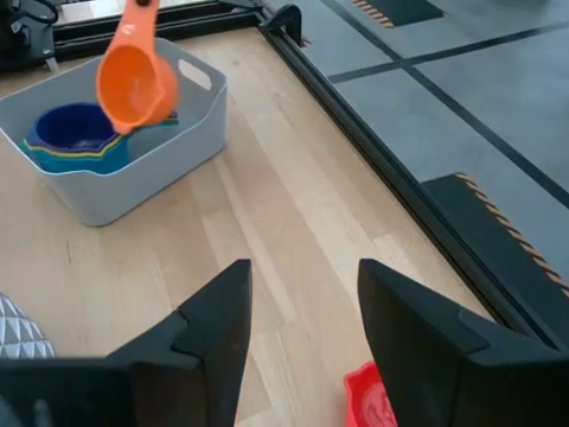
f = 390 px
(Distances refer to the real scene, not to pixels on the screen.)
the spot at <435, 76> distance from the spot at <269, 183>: 2034 mm
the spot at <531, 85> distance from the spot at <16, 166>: 2444 mm
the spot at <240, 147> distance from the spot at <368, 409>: 295 mm
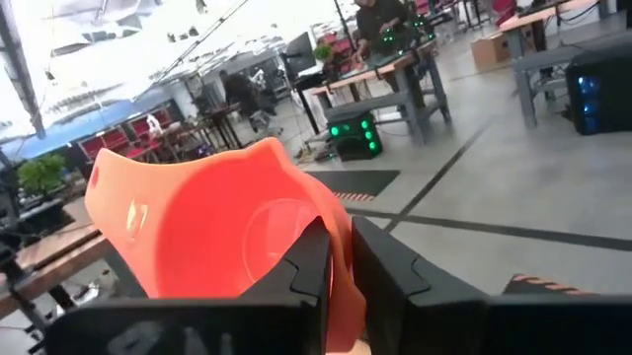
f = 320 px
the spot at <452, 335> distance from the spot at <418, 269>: 20 mm
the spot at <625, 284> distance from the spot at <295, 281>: 1651 mm
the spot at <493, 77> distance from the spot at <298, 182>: 4933 mm
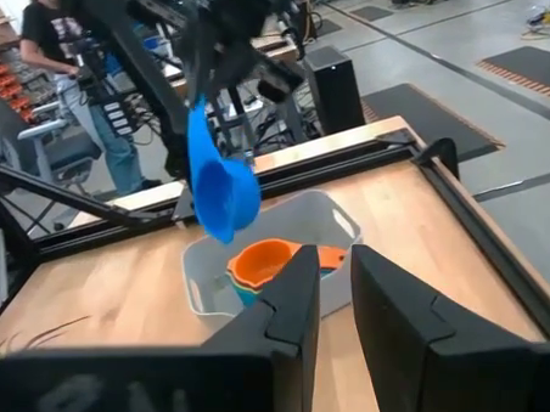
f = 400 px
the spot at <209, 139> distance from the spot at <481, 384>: 314 mm
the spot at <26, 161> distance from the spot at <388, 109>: 2412 mm
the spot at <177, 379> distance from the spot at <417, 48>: 4493 mm
